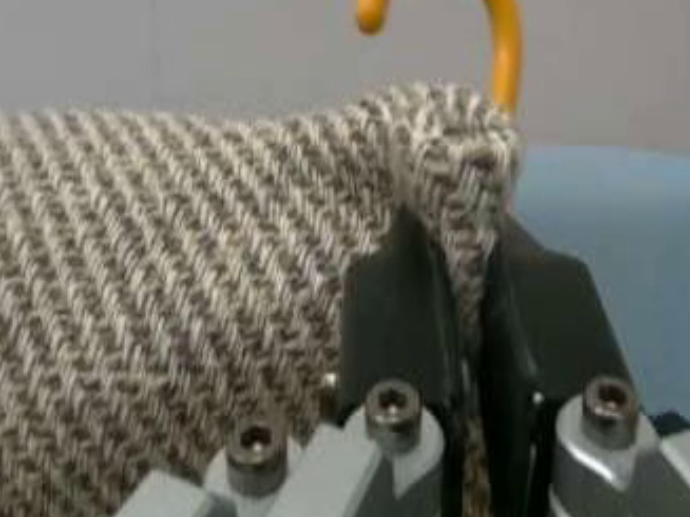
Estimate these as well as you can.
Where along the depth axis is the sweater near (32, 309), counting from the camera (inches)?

5.8 in

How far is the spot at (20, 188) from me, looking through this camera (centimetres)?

15.6 cm

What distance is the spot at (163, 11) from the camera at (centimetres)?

63.8 cm

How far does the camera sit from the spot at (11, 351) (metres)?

0.147 m

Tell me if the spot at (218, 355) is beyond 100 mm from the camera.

Yes

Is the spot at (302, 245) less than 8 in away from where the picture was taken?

Yes

